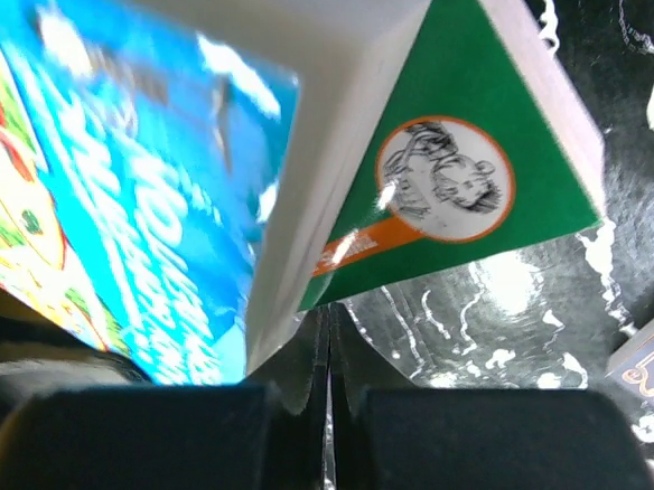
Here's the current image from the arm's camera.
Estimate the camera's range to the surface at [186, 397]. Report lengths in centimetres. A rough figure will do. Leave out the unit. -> 3
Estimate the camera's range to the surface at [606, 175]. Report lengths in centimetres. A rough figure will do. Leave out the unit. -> 20
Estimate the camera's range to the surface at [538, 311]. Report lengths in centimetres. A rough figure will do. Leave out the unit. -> 26
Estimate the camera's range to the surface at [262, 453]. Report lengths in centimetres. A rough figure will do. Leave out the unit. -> 4
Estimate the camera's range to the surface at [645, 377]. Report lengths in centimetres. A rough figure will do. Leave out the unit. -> 22
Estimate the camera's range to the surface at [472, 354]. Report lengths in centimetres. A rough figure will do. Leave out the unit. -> 30
